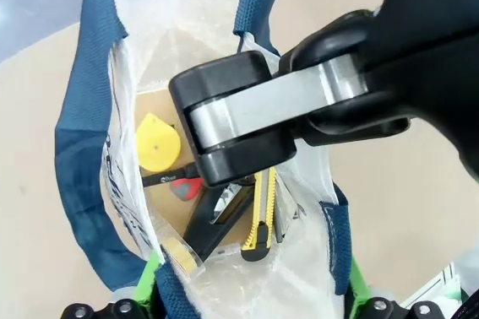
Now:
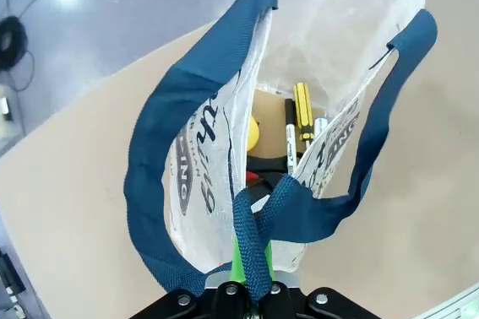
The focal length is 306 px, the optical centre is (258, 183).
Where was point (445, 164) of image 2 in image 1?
[369, 161]
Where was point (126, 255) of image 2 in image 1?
[9, 275]
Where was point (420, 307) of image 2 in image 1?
out of view
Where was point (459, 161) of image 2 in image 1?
[384, 158]
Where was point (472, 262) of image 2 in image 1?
[407, 267]
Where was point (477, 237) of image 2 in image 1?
[410, 240]
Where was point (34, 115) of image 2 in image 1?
out of view
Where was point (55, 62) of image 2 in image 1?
out of view
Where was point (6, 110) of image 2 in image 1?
out of view
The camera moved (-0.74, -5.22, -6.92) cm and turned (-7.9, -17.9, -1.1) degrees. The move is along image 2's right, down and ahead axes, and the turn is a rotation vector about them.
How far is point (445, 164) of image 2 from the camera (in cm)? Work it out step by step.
In image 1: (369, 161)
Lens distortion: too large to triangulate
Estimated depth ≈ 42.6 cm
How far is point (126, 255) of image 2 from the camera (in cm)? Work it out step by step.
In image 1: (9, 275)
Lens distortion: too large to triangulate
Estimated depth ≈ 48.5 cm
